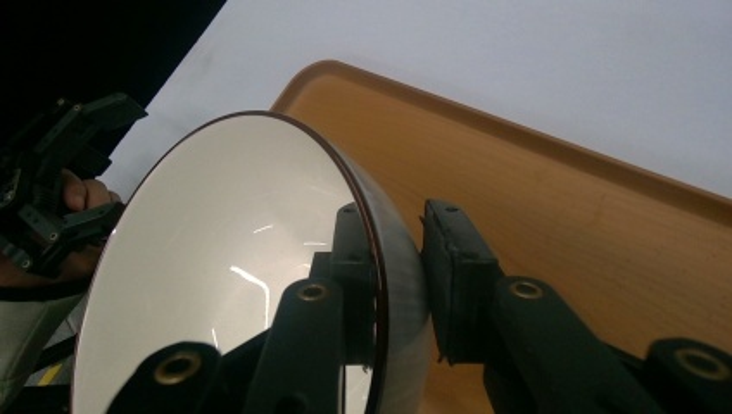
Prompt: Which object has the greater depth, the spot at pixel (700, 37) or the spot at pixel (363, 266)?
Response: the spot at pixel (700, 37)

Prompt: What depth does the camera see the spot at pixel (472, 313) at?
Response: 0.075m

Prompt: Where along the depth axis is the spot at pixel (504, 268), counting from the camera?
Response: 0.207m

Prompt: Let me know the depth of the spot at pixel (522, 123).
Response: 0.236m

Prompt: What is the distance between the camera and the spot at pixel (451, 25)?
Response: 0.288m

